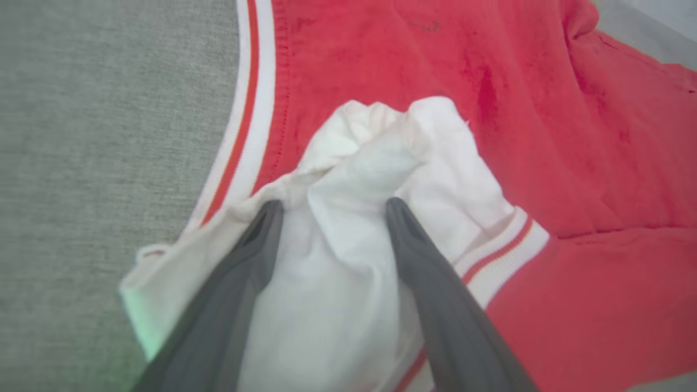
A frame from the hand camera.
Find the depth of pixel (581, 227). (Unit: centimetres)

13.2 centimetres.

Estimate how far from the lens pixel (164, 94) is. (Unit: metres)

0.103 metres.

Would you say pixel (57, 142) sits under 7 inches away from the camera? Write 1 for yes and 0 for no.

1

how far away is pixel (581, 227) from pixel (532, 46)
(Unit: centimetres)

11.5 centimetres.

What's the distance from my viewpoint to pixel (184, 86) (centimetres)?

10.6 centimetres.

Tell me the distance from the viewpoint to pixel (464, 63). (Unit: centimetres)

14.7 centimetres.

